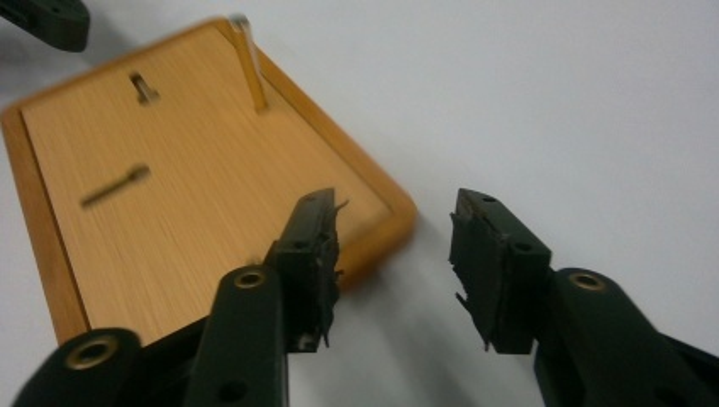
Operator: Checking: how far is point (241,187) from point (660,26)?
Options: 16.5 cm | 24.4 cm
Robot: 24.4 cm
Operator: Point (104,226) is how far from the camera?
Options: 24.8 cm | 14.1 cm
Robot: 14.1 cm
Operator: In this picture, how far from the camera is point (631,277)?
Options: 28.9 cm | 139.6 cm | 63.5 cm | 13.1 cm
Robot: 13.1 cm
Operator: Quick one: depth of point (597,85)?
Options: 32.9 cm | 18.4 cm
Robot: 18.4 cm
